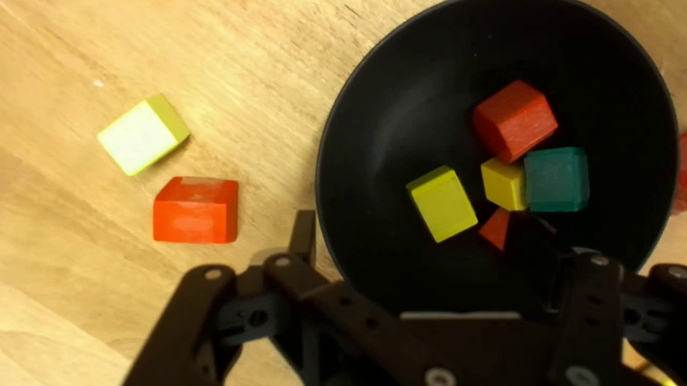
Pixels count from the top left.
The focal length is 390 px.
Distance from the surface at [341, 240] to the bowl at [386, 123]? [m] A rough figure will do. 0.08 m.
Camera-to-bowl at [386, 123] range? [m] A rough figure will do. 0.23 m.
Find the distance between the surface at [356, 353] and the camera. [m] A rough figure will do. 0.08 m.
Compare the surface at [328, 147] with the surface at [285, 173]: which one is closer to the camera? The surface at [328, 147].
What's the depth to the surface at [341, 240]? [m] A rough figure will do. 0.20 m.
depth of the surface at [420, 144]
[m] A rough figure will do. 0.24 m.
